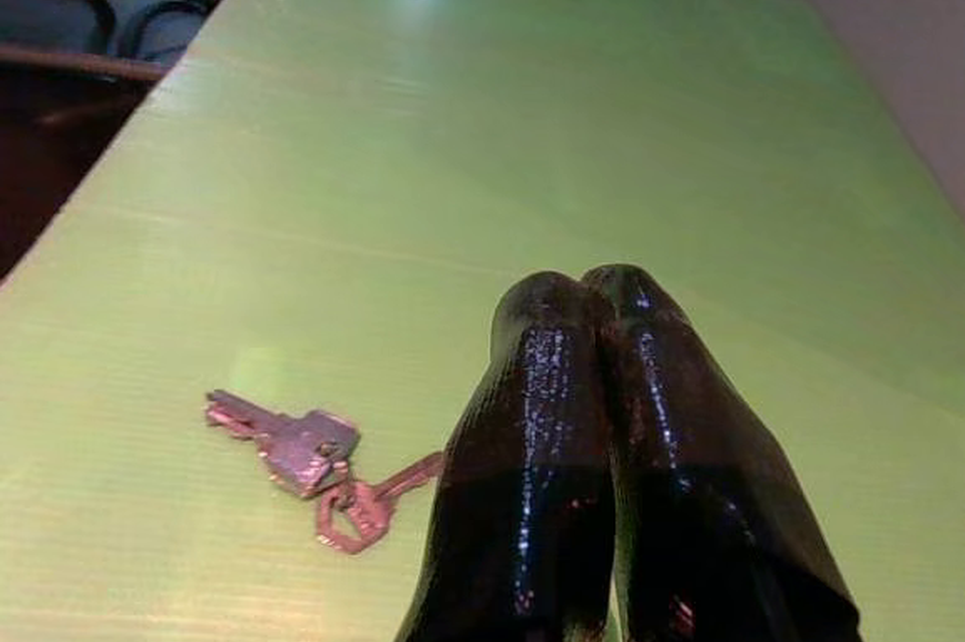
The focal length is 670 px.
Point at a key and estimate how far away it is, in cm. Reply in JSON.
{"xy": [306, 450], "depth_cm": 21.1}
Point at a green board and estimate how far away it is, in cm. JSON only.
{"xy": [437, 104], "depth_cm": 38.5}
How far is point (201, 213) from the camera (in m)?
0.279
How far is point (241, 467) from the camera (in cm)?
20.4
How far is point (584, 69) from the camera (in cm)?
46.5
